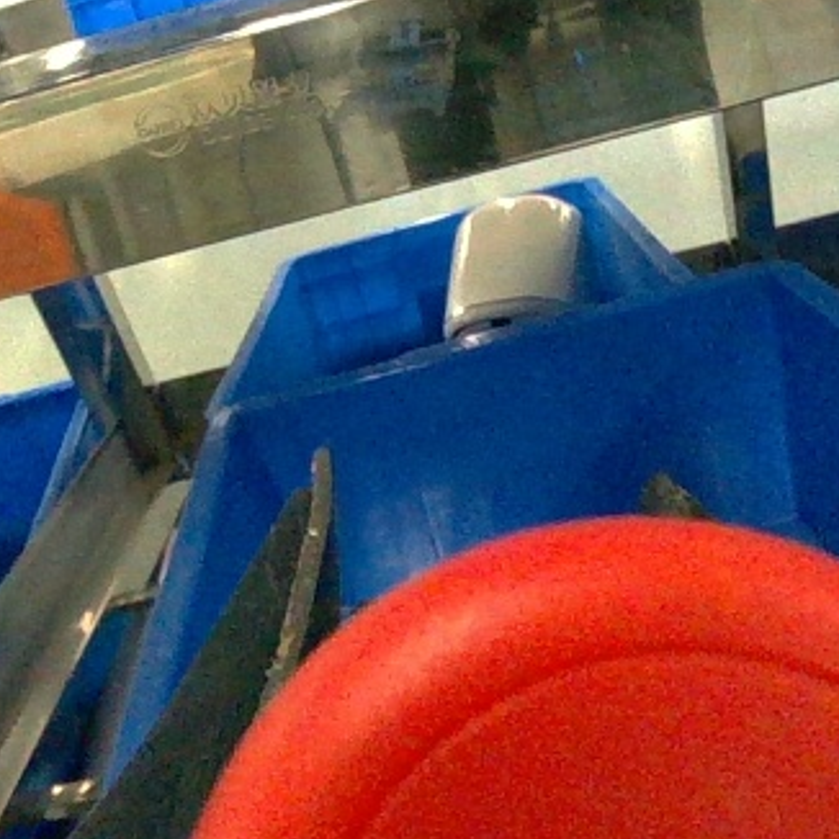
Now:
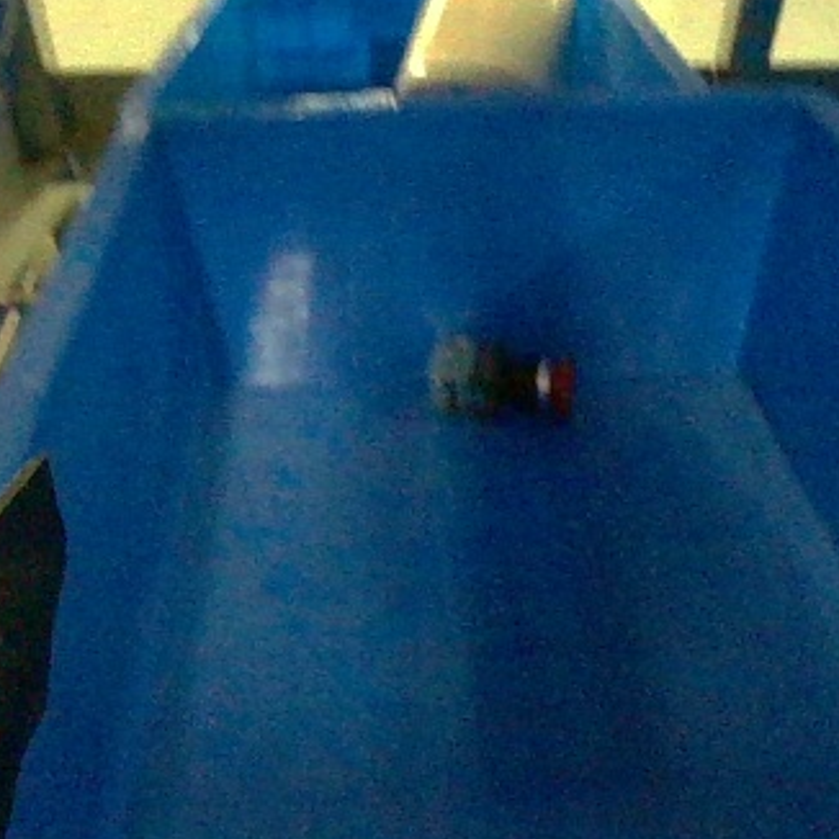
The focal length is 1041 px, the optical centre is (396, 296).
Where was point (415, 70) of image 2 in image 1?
[456, 313]
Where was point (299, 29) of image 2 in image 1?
[353, 299]
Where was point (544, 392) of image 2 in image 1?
hidden
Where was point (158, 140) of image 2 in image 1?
[241, 432]
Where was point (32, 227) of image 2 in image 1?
[157, 527]
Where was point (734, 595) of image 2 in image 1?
hidden
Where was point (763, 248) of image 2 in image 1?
[783, 402]
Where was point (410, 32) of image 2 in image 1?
[448, 280]
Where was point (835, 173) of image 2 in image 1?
[813, 326]
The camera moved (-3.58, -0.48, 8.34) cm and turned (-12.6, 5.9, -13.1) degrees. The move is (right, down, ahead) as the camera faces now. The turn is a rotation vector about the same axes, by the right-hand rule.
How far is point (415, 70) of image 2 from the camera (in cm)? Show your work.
Match in image 1: (456, 313)
Lens distortion: small
Corrected for the turn = (456, 313) rotated by (12.6, -5.9, 13.1) degrees = (370, 84)
Shift in x = 370 - 415 = -45 px
Pixels from centre = 370 - 396 = -26 px
Depth = (focal length * move right - pixels from centre * move ahead) / shift = (1041 * (-3.58) - (-26) * 8.34) / (-45) = (-3726.78 - (-216.84)) / (-45) = -3509.94 / (-45) = 78.0 cm
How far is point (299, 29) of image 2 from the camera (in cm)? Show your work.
Match in image 1: (353, 299)
Lens distortion: small
Corrected for the turn = (353, 299) rotated by (12.6, -5.9, 13.1) degrees = (270, 44)
Shift in x = 270 - 299 = -29 px
Pixels from centre = 270 - 396 = -126 px
Depth = (focal length * move right - pixels from centre * move ahead) / shift = (1041 * (-3.58) - (-126) * 8.34) / (-29) = (-3726.78 - (-1050.84)) / (-29) = -2675.94 / (-29) = 92.3 cm
